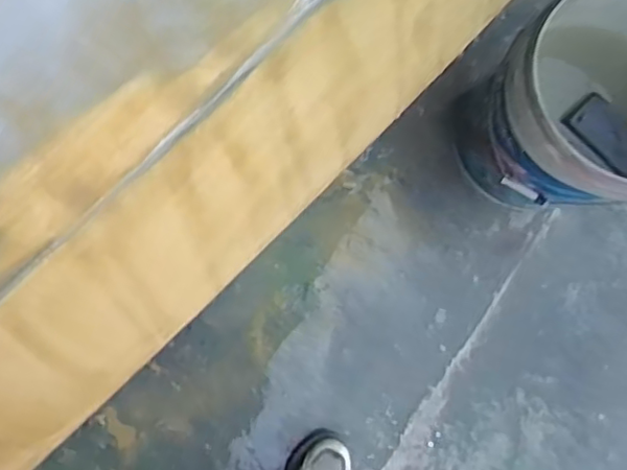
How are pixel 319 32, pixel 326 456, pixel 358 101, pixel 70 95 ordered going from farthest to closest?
1. pixel 326 456
2. pixel 358 101
3. pixel 319 32
4. pixel 70 95

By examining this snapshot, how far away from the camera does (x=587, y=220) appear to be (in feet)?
4.426

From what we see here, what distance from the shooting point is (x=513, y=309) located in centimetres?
132.0

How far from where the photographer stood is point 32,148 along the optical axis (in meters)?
0.321

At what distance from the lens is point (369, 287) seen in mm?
1262

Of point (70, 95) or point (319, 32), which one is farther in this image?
point (319, 32)

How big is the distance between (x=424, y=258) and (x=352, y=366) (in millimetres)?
242

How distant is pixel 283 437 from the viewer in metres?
1.214

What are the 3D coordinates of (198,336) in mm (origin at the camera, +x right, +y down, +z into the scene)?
(-212, 186, 1184)

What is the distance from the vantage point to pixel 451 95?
4.283 feet

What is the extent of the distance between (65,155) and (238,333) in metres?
0.906

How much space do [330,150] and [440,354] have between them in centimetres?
82.6

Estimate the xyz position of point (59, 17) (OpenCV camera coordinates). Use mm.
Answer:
(-121, -105, 293)

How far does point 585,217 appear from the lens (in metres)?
1.336

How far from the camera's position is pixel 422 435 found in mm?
1264

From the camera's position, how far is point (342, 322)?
49.12 inches

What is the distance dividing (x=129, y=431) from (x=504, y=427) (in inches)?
26.64

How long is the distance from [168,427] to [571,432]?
0.739 meters

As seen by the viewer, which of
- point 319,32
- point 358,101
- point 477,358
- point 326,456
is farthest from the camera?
point 477,358

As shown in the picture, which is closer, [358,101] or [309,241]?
[358,101]

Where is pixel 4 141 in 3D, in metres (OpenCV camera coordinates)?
(-0.156, -0.047, 0.309)

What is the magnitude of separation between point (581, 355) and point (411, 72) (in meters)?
0.938

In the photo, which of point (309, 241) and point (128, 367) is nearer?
point (128, 367)
